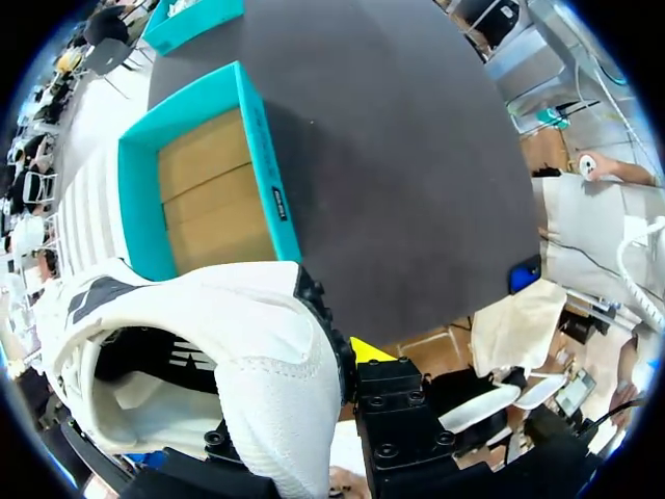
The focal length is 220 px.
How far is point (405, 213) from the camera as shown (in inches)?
16.08

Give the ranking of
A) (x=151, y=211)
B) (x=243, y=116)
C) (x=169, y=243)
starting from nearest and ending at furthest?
1. (x=243, y=116)
2. (x=151, y=211)
3. (x=169, y=243)

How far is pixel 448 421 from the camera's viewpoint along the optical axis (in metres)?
0.580

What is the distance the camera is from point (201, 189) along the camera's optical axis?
388 millimetres

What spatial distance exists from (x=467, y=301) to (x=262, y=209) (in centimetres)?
49.6

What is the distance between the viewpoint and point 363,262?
0.422 meters

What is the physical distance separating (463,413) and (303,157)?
1017mm

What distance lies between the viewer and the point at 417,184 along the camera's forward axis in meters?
0.399

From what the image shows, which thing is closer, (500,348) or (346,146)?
(346,146)

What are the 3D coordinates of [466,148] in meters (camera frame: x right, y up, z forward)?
(0.306, 0.241, 0.385)

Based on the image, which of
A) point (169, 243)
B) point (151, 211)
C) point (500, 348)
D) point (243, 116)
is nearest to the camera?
point (243, 116)

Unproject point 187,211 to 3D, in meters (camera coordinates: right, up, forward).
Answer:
(-0.307, 0.093, 0.394)

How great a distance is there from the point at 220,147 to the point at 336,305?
406mm

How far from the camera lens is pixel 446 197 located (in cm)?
40.3

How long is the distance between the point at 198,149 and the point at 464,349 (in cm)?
180.1

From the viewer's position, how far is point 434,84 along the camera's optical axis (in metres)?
0.359

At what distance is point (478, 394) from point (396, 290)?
798 mm

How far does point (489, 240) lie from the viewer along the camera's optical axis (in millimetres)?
419

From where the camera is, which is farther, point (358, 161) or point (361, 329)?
point (361, 329)

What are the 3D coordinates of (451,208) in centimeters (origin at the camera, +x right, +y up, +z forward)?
(25.5, 9.7, 40.7)

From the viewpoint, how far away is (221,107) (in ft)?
1.119

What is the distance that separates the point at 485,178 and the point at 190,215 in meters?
0.666

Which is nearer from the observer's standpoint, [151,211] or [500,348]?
[151,211]
